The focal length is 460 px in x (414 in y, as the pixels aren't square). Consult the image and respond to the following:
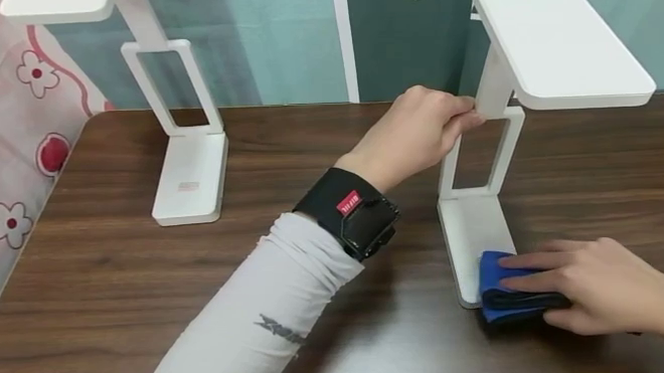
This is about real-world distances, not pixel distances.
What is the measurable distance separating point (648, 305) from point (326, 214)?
25.7 centimetres

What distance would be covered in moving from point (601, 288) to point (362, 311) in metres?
0.242

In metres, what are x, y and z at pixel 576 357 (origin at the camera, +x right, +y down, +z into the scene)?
(0.242, 0.190, 0.436)

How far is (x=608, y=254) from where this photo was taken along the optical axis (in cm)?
37.2

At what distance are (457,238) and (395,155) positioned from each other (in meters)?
0.181

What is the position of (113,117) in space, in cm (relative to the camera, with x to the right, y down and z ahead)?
(-31.1, -11.1, 71.3)

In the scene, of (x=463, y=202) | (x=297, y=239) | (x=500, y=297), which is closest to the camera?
(x=297, y=239)

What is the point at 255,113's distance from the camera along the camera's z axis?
2.372 ft

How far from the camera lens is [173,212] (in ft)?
1.853

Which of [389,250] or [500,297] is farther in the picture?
[389,250]

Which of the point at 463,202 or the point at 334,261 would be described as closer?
the point at 334,261

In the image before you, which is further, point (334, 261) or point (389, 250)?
point (389, 250)

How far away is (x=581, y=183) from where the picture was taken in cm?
55.8

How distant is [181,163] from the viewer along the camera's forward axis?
608 millimetres

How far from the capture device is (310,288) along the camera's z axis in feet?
1.126

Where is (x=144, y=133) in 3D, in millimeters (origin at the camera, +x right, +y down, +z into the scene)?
(-259, -82, 689)

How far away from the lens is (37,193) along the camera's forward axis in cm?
64.0

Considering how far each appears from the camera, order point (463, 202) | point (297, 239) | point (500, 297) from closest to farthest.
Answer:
point (297, 239)
point (500, 297)
point (463, 202)

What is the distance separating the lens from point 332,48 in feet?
2.013

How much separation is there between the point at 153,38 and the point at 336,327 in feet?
1.275

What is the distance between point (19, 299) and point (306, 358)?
312 mm

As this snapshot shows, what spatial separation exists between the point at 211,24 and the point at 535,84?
463 mm

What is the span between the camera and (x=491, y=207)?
52.5cm
